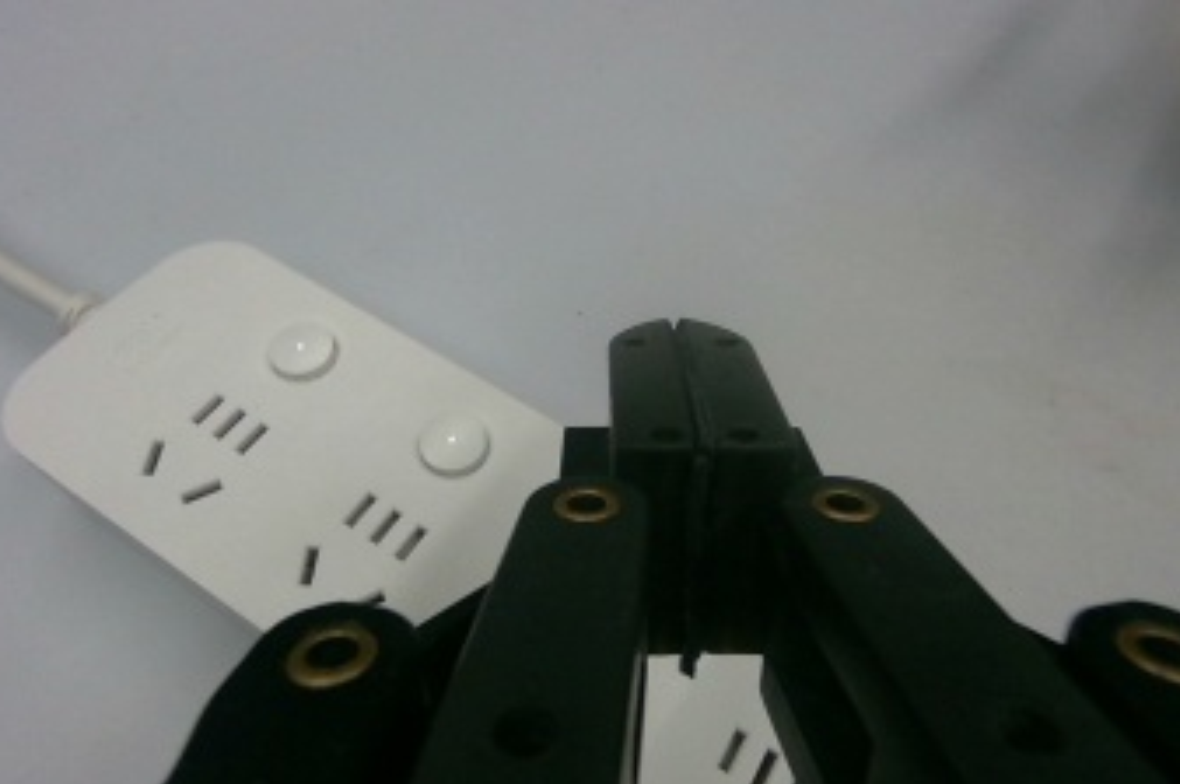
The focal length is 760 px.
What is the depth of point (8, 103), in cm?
24.8
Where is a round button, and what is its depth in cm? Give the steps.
Pixel: (456, 439)
Endpoints: (418, 446), (488, 446)
Span in the image = 488 − 418 = 70 px
Actual span ≈ 1.4 cm
Depth = focal length × actual span / span in the image = 760 × 1.4 / 70 = 15.2 cm
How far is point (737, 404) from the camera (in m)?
0.09
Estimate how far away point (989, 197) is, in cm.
25.6
